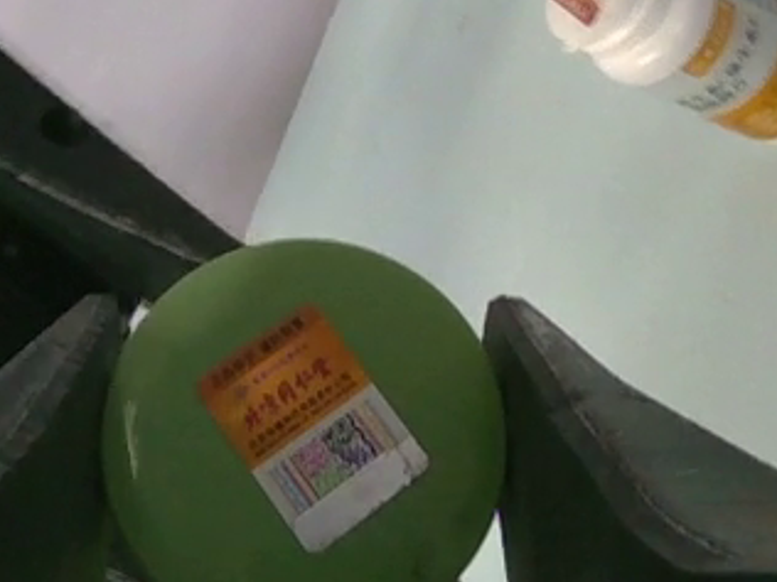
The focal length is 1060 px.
How wide must the gripper open to fit around the orange label located at x=293, y=376? I need it in millimetres. Tell me briefly. 12 mm, roughly.
What's the physical length of the orange label located at x=293, y=376? I need it in millimetres. Tell me briefly. Best guess, 18 mm.
Straight-line distance, the green bottle located at x=301, y=445 to the orange label located at x=293, y=376? I need it in millimetres. Tell me briefly. Approximately 8 mm.
